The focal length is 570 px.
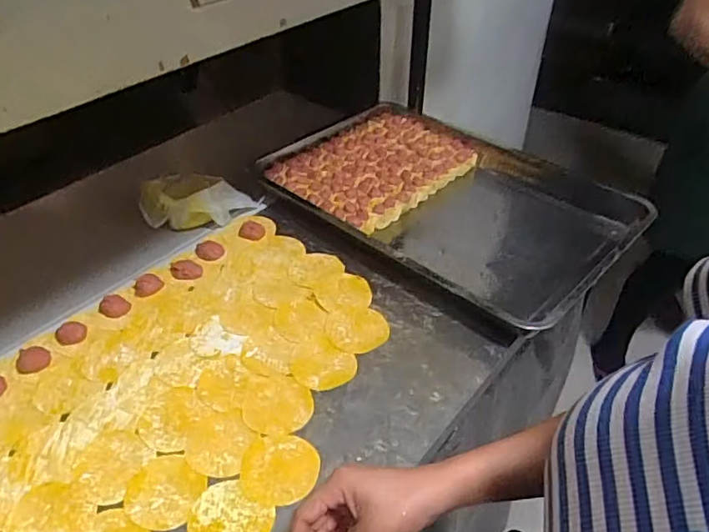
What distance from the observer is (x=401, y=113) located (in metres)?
1.16

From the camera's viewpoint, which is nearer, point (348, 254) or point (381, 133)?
point (348, 254)

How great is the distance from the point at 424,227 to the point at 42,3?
1.958 feet

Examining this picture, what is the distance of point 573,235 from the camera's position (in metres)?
0.94

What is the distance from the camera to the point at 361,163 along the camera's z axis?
103.2 cm

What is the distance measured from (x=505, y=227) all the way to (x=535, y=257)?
0.256 feet

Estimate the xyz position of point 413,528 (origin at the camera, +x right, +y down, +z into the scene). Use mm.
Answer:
(43, 191, 415)

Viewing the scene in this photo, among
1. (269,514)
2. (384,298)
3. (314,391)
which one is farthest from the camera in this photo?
(384,298)

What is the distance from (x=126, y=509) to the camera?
1.884ft

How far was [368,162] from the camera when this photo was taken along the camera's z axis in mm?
1033

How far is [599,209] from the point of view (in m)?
0.98

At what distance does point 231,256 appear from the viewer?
2.867 feet

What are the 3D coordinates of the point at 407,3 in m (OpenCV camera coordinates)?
(0.101, -0.501, 1.088)

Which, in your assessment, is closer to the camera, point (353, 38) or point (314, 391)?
point (314, 391)

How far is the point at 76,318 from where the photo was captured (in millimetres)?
777

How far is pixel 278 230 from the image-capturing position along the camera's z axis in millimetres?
938

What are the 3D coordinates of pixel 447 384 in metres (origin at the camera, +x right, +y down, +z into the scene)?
(0.114, 0.145, 0.696)

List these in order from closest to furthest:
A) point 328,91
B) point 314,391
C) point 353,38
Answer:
point 314,391 → point 353,38 → point 328,91

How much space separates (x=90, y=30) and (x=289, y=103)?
53.4 cm

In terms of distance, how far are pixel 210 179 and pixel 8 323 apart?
44.6 cm

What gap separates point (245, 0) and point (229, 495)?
2.166 ft

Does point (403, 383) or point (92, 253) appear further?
point (92, 253)

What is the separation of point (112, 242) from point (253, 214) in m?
0.35
